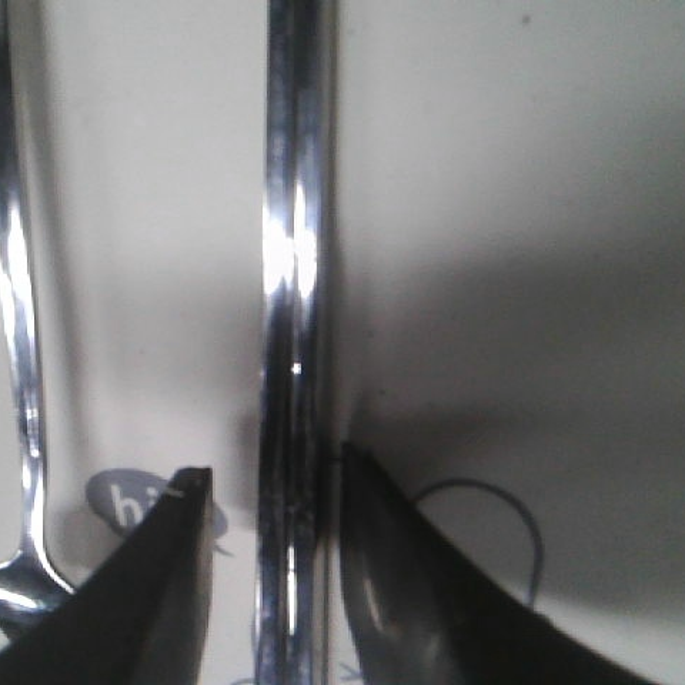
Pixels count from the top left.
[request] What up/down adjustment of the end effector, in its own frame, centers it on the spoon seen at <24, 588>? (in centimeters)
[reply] down by 3.0 cm
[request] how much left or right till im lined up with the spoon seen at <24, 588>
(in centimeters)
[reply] left by 5.2 cm
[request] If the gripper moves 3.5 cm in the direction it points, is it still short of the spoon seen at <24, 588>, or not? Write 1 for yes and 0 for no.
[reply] 0
